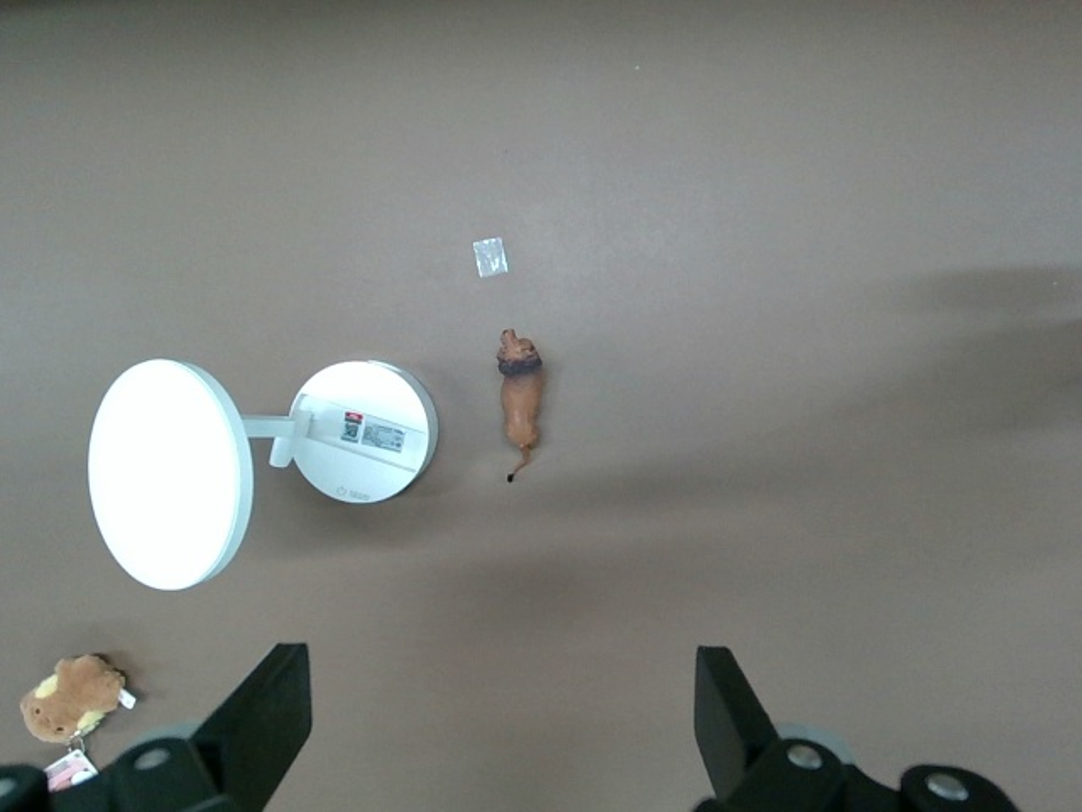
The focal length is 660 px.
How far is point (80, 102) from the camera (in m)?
0.551
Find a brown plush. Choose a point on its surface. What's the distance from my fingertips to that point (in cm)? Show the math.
Where the fingertips would meet: pixel (505, 661), depth: about 16.4 cm
Brown plush: pixel (73, 701), depth: about 56.6 cm
Forward = object depth - fingertip depth = 56.6 - 16.4 = 40.2 cm
Right of the fingertips: about -40.1 cm
Down from the fingertips: about 18.8 cm
Straight-line distance = sqrt(forward^2 + right^2 + down^2) = sqrt(40.2^2 + (-40.1)^2 + 18.8^2) = 59.8 cm
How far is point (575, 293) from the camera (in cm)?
55.0
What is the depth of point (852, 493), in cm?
55.7
